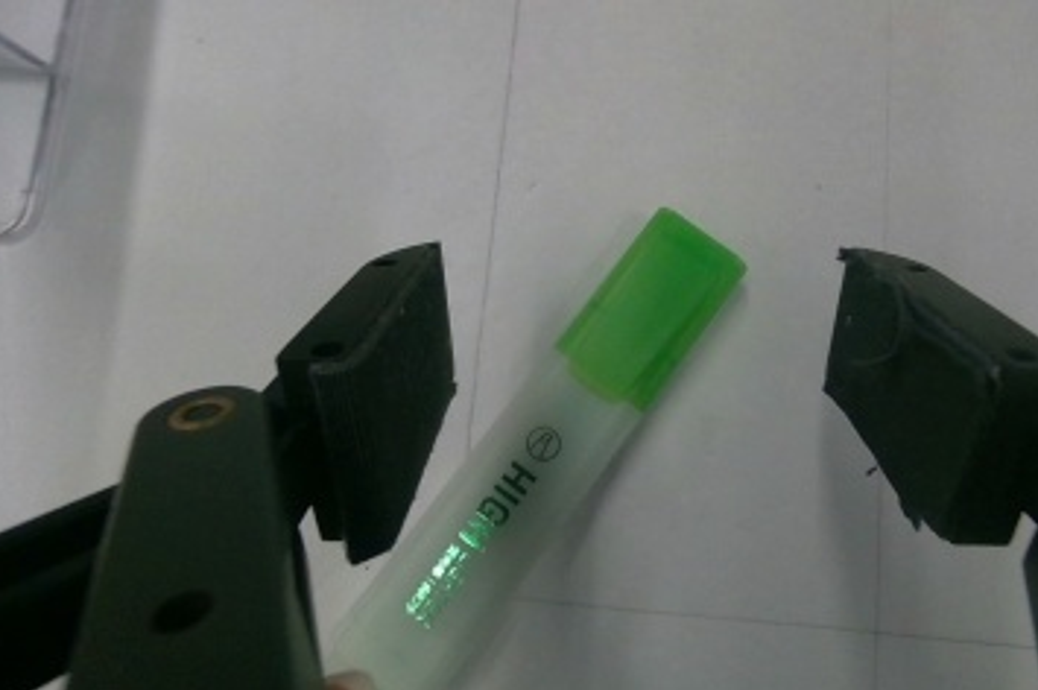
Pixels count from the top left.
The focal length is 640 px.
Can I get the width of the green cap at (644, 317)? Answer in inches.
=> 0.9 inches
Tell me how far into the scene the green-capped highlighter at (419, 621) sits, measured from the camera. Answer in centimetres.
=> 12.7 centimetres
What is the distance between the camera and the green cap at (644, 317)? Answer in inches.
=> 5.3 inches
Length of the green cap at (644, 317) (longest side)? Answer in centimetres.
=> 4.0 centimetres
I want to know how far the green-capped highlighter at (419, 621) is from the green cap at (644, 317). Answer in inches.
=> 3.0 inches
